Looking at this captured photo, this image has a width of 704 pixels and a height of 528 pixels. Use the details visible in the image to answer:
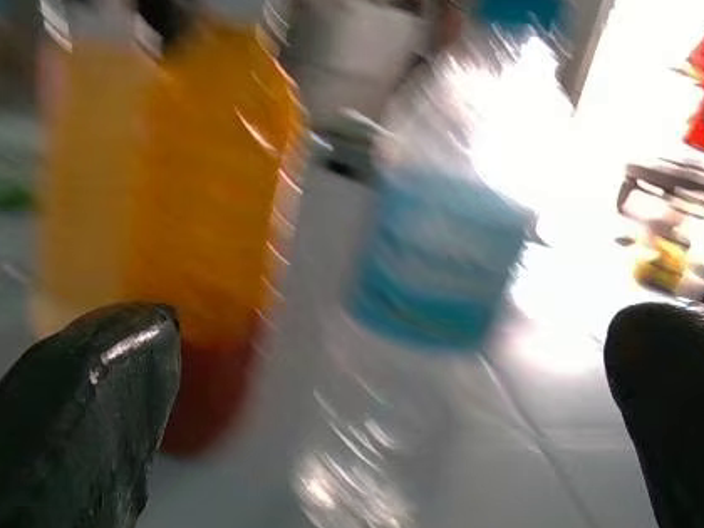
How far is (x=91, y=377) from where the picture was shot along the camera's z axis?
0.225ft

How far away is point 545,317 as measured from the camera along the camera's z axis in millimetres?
566

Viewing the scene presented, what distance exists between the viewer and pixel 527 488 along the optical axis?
12.78 inches

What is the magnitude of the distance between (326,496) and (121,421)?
8.85 inches

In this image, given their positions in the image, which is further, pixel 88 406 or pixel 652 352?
pixel 652 352

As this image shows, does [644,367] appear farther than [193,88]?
No

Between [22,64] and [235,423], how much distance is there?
0.723 ft

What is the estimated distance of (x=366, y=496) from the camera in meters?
0.29

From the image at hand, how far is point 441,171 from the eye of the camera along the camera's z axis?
20.9cm

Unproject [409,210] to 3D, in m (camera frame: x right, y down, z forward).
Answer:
(0.018, -0.017, 0.213)

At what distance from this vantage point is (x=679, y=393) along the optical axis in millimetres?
81

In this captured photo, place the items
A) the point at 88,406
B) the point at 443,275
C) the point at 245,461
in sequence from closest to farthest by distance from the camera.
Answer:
the point at 88,406, the point at 443,275, the point at 245,461

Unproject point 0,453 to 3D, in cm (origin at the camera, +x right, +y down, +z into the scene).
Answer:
(-3.1, 1.7, 5.8)

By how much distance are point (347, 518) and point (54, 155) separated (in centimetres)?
20.9

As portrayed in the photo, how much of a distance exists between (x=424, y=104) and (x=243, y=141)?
0.07m

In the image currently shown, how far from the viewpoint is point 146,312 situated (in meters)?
0.09

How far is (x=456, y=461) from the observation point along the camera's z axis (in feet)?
1.07
